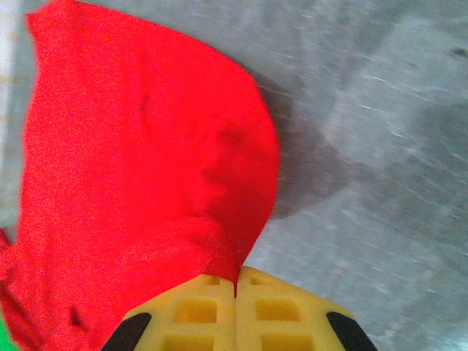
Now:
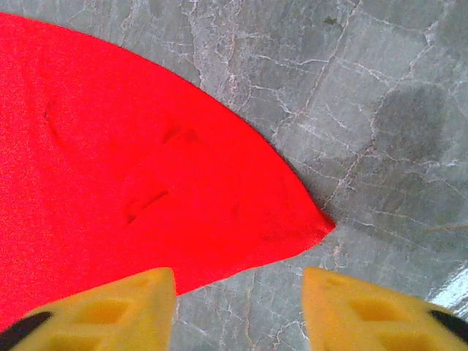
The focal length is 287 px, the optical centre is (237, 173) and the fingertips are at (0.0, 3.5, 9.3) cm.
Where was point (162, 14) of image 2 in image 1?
[274, 26]
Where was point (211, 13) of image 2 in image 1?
[326, 30]
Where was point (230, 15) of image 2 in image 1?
[348, 35]
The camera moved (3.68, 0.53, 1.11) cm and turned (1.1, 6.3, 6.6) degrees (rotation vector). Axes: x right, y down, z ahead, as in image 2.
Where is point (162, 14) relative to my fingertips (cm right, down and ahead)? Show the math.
In image 1: (274, 26)
Lens distortion: small
Corrected for the turn = (274, 26) rotated by (-1.1, -6.3, -6.6) degrees = (226, 32)
Parallax in x = 226 - 162 = 64 px
Pixels from centre = 226 - 237 = -11 px
Depth = (focal length * move right - pixels from centre * move ahead) / parallax = (287 * 3.68 - (-11) * 1.11) / 64 = (1056.16 - (-12.21)) / 64 = 1068.37 / 64 = 16.7 cm
Right of the camera ≈ -4.4 cm
Down from the camera ≈ -9.4 cm
From the fingertips = (right, down, depth) - fingertips = (-4.4, -9.4, 16.7) - (0.0, 3.5, 9.3) = (-4.4, -12.9, 7.4) cm
If I closed now, would that point be between the fingertips? no
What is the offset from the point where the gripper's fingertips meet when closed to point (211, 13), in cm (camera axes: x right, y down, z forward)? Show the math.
In image 1: (326, 30)
Lens distortion: small
Corrected for the turn = (326, 30) rotated by (-1.1, -6.3, -6.6) degrees = (276, 33)
Parallax in x = 276 - 211 = 65 px
Pixels from centre = 276 - 237 = 39 px
Depth = (focal length * move right - pixels from centre * move ahead) / parallax = (287 * 3.68 - 39 * 1.11) / 65 = (1056.16 - 43.29) / 65 = 1012.87 / 65 = 15.6 cm
Right of the camera = (x - centre x) * depth / focal length = (211 - 237) * 15.6 / 287 = -1.4 cm
Down from the camera = (y - centre y) * depth / focal length = (13 - 173) * 15.6 / 287 = -8.7 cm
From the fingertips = (right, down, depth) - fingertips = (-1.4, -8.7, 15.6) - (0.0, 3.5, 9.3) = (-1.4, -12.2, 6.3) cm
If I closed now, would that point be between the fingertips? no
